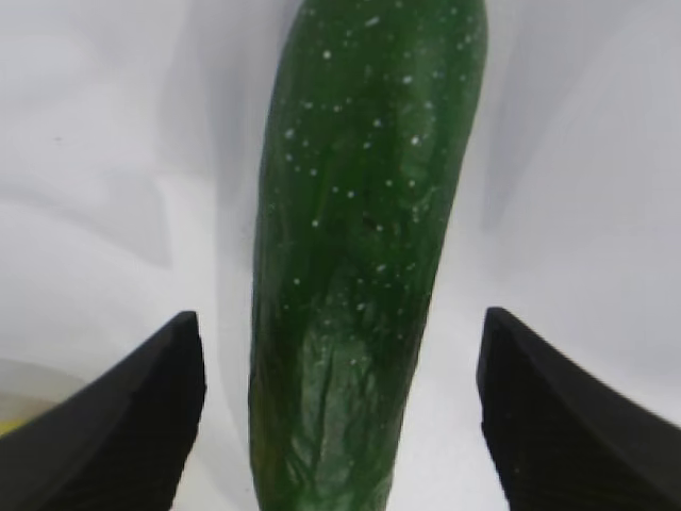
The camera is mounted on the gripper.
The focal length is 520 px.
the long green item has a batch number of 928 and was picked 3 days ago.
Question: I need the actual distance from the dark green cucumber at x=361, y=245 to the spot at x=263, y=414, not the on-screen one. Use mm. Leave out the unit.
Answer: 50

Question: Estimate how far from the lens the spot at x=428, y=375 is. Use mm. Leave out the unit.
Answer: 156

Question: The dark green cucumber at x=361, y=245 vs the spot at x=651, y=285: is the first one farther from the camera? (Y/N)
Answer: N

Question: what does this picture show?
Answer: a dark green cucumber lies on a white surface between two black gripper fingers, with part of a pale round-edged item with yellow in it at the lower left.

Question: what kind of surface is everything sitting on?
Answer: a plain white surface

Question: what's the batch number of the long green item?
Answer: batch number 928

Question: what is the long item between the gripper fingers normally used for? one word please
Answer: eating

Question: Tell me the distance from the viewpoint to the spot at x=263, y=414. Use mm. Leave out the unit.
Answer: 123

